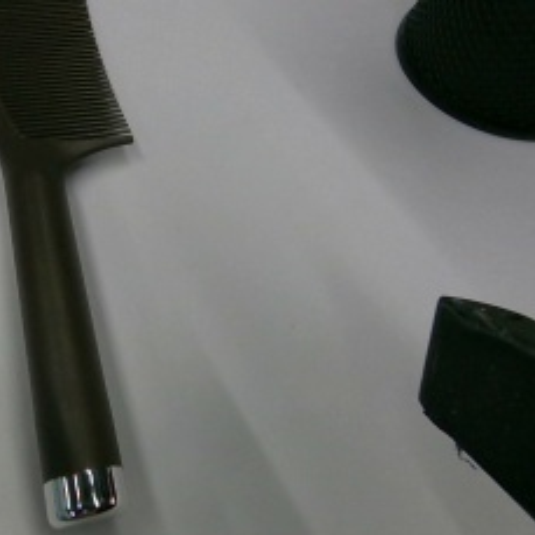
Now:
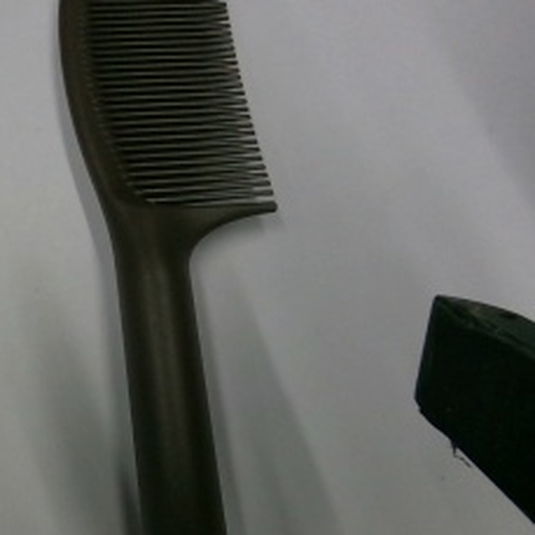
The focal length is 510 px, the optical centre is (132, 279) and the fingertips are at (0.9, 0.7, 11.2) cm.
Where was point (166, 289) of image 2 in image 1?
[44, 201]
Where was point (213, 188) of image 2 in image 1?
[81, 127]
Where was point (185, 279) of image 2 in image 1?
[60, 192]
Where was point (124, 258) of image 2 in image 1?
[13, 185]
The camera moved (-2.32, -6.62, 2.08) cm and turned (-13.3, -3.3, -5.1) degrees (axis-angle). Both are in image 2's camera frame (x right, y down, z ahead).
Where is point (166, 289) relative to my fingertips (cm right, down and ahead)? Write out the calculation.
Same point in image 1: (44, 201)
Lens distortion: small
Without the rotation = (44, 201) rotated by (13.3, 3.3, 5.1) degrees = (82, 67)
Disparity in y = 67 - 289 = -222 px
Pixels from centre = 67 - 279 = -212 px
Depth = (focal length * move down - pixels from centre * move ahead) / disparity = (510 * (-6.62) - (-212) * 2.08) / (-222) = (-3376.2 - (-440.96)) / (-222) = -2935.24 / (-222) = 13.2 cm
Right of the camera = (x - centre x) * depth / focal length = (166 - 132) * 13.2 / 510 = 0.9 cm
Down from the camera = (y - centre y) * depth / focal length = (289 - 279) * 13.2 / 510 = 0.3 cm
Offset = (right, down, depth) - fingertips = (0.9, 0.3, 13.2) - (0.9, 0.7, 11.2) = (0.0, -0.4, 2.0) cm
Between the fingers? no
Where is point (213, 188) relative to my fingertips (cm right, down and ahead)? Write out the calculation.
Same point in image 1: (81, 127)
Lens distortion: small
Without the rotation = (81, 127) rotated by (13.3, 3.3, 5.1) degrees = (128, -16)
Disparity in y = -16 - 188 = -204 px
Pixels from centre = -16 - 279 = -295 px
Depth = (focal length * move down - pixels from centre * move ahead) / disparity = (510 * (-6.62) - (-295) * 2.08) / (-204) = (-3376.2 - (-613.6)) / (-204) = -2762.6 / (-204) = 13.5 cm
Right of the camera = (x - centre x) * depth / focal length = (213 - 132) * 13.5 / 510 = 2.1 cm
Down from the camera = (y - centre y) * depth / focal length = (188 - 279) * 13.5 / 510 = -2.4 cm
Offset = (right, down, depth) - fingertips = (2.1, -2.4, 13.5) - (0.9, 0.7, 11.2) = (1.2, -3.1, 2.3) cm
Between the fingers? no
